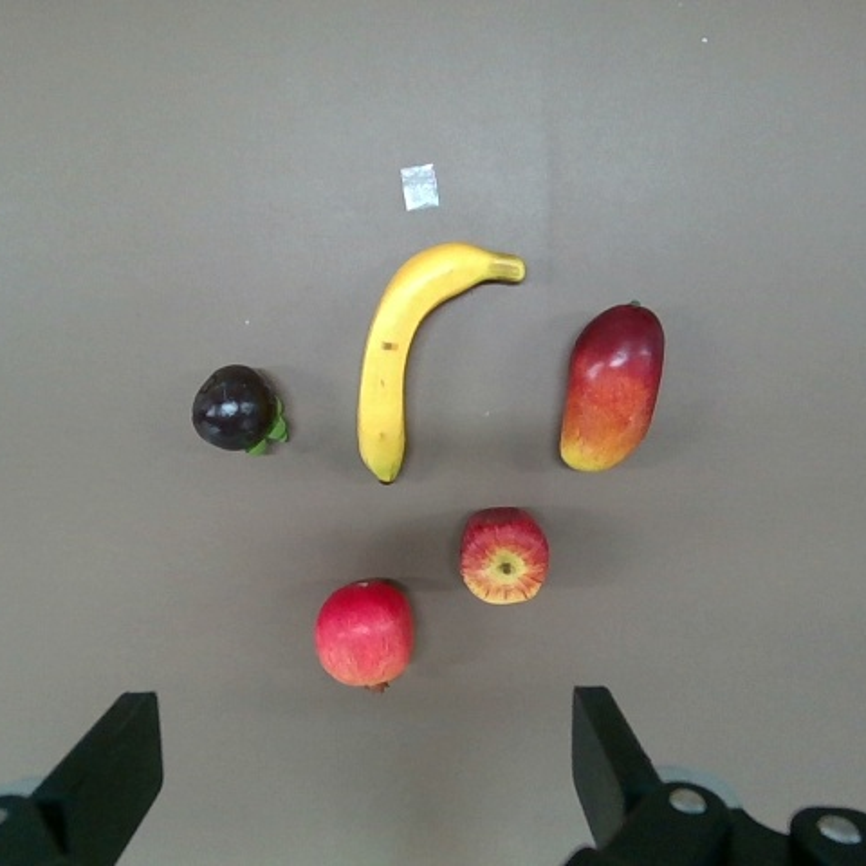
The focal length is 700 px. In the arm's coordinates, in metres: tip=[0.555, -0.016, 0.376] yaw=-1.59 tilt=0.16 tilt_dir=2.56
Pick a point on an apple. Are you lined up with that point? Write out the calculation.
Apple: pixel (504, 540)
Spot straight below the gripper: (443, 412)
Offset right in the image ≈ 0.046 m
Offset up in the image ≈ -0.082 m
Image right, in the arm's axes = (cos(yaw), sin(yaw)) = (cos(-1.59), sin(-1.59)) = (-0.019, -1.000)
Image up, in the arm's axes = (-sin(yaw), cos(yaw)) = (1.000, -0.019)
Move = offset right × image right + offset up × image up = 0.046 × (-0.019, -1.000) + (-0.082) × (1.000, -0.019) = (-0.083, -0.044) m
Target = tip + move = (0.555, -0.016) + (-0.083, -0.044) = (0.472, -0.060) m
Length of the move = √((-0.083)² + (-0.044)²) = 0.094 m
Lined up (within 0.02 m)? 0.094 ≥ 0.02, so no
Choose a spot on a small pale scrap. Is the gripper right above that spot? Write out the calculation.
Small pale scrap: pixel (419, 181)
Spot straight below the gripper: (443, 412)
Offset right in the image ≈ -0.015 m
Offset up in the image ≈ 0.169 m
Image right, in the arm's axes = (cos(yaw), sin(yaw)) = (cos(-1.59), sin(-1.59)) = (-0.019, -1.000)
Image up, in the arm's axes = (-sin(yaw), cos(yaw)) = (1.000, -0.019)
Move = offset right × image right + offset up × image up = -0.015 × (-0.019, -1.000) + 0.169 × (1.000, -0.019) = (0.169, 0.012) m
Target = tip + move = (0.555, -0.016) + (0.169, 0.012) = (0.724, -0.004) m
Length of the move = √(0.169² + 0.012²) = 0.169 m
Lined up (within 0.02 m)? 0.169 ≥ 0.02, so no
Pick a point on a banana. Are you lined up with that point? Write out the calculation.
Banana: pixel (435, 275)
Spot straight below the gripper: (443, 412)
Offset right in the image ≈ -0.003 m
Offset up in the image ≈ 0.102 m
Image right, in the arm's axes = (cos(yaw), sin(yaw)) = (cos(-1.59), sin(-1.59)) = (-0.019, -1.000)
Image up, in the arm's axes = (-sin(yaw), cos(yaw)) = (1.000, -0.019)
Move = offset right × image right + offset up × image up = -0.003 × (-0.019, -1.000) + 0.102 × (1.000, -0.019) = (0.102, 0.001) m
Target = tip + move = (0.555, -0.016) + (0.102, 0.001) = (0.657, -0.015) m
Length of the move = √(0.102² + 0.001²) = 0.102 m
Lined up (within 0.02 m)? 0.102 ≥ 0.02, so no
